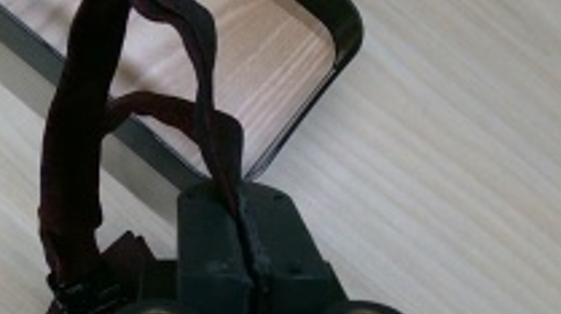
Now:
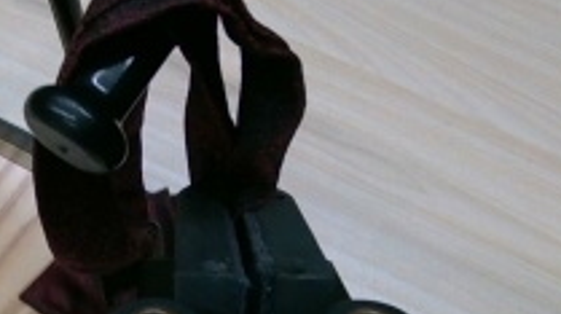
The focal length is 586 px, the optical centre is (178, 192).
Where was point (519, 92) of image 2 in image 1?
out of view
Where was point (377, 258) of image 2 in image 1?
[495, 103]
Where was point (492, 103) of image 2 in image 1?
out of view
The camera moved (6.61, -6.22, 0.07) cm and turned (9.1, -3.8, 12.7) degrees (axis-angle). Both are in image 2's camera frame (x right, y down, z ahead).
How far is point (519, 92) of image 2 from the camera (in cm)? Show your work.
Same point in image 1: out of view, so can't triangulate
Depth by eye ≈ 30.3 cm
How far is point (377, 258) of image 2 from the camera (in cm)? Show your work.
Same point in image 1: (495, 103)
Lens distortion: small
Without the rotation = (495, 103) rotated by (-9.1, 3.8, -12.7) degrees = (522, 122)
Shift in x = 522 - 377 = 145 px
Pixels from centre = 522 - 178 = 344 px
Depth = (focal length * move right - pixels from centre * move ahead) / shift = (586 * 6.61 - 344 * 0.07) / 145 = (3873.46 - 24.08) / 145 = 3849.38 / 145 = 26.5 cm
